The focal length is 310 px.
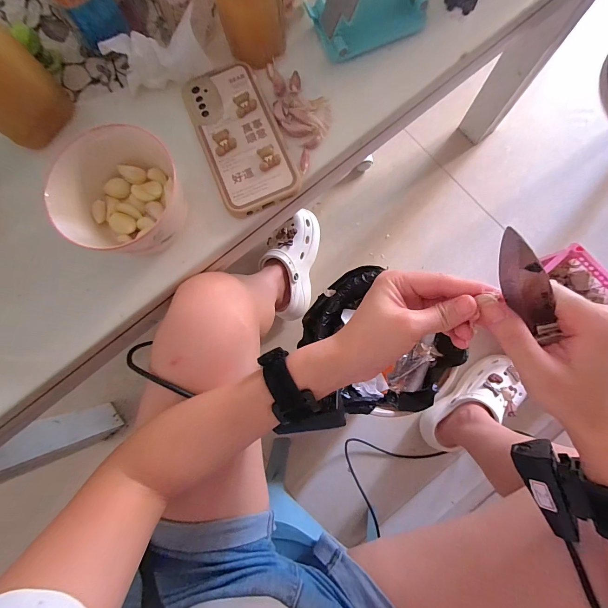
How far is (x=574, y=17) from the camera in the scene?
0.513 meters

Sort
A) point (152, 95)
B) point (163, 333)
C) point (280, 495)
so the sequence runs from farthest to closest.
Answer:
point (280, 495) → point (152, 95) → point (163, 333)

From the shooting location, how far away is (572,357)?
0.647ft

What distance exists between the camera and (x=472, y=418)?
584 millimetres

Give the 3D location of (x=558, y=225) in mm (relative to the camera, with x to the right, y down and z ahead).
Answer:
(641, -198, 785)

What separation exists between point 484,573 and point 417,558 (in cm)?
6.8

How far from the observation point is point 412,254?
31.07 inches

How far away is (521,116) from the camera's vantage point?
2.716ft

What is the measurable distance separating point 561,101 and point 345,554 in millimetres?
1161

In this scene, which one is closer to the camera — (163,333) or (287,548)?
(163,333)

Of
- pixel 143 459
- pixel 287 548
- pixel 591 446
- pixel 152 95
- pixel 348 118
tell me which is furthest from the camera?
pixel 287 548

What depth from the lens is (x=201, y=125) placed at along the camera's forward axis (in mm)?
322

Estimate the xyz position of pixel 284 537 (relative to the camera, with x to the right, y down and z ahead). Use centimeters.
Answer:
(-2.8, 33.4, 44.6)

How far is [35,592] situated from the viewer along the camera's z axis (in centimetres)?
16.3

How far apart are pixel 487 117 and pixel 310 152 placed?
2.134ft

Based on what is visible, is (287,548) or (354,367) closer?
(354,367)

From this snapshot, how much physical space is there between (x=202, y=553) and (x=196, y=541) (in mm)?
17

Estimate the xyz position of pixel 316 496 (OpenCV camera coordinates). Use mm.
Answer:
(29, 442, 716)

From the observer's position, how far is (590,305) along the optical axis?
0.194 m

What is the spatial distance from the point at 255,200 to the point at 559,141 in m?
0.934

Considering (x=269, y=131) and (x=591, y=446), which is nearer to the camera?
(x=591, y=446)

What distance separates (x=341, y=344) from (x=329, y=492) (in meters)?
0.629

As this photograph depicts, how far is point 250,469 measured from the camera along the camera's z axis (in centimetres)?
36.9
